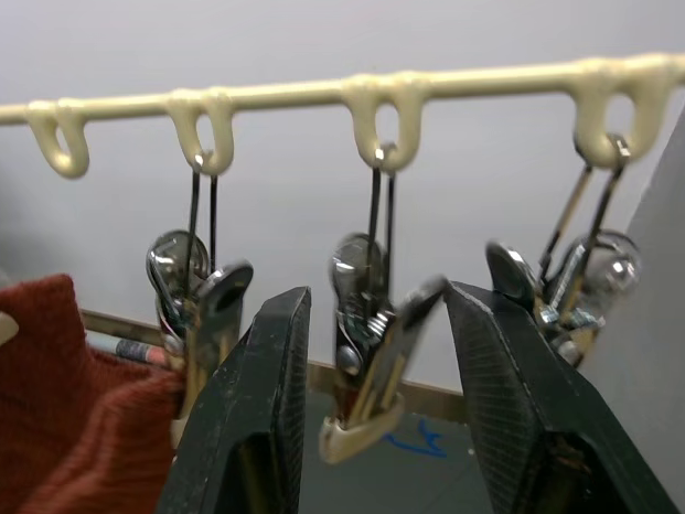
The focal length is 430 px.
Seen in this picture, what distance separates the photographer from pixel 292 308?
87 millimetres

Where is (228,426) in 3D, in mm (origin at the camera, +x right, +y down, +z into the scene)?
(-16, 24, 61)

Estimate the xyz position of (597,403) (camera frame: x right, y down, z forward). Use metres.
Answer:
(0.038, 0.022, 0.064)

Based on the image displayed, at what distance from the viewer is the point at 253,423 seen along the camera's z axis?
61mm

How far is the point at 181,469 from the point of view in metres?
0.058

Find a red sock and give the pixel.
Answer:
(77, 409)

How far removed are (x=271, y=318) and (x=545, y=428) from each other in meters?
0.049

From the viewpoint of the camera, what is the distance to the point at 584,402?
6.3 cm

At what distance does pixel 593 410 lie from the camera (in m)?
0.062

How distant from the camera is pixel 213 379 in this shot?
7.0cm

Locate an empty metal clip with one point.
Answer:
(368, 355)

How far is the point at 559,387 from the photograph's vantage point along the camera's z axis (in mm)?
65

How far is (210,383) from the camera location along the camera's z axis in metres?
0.069
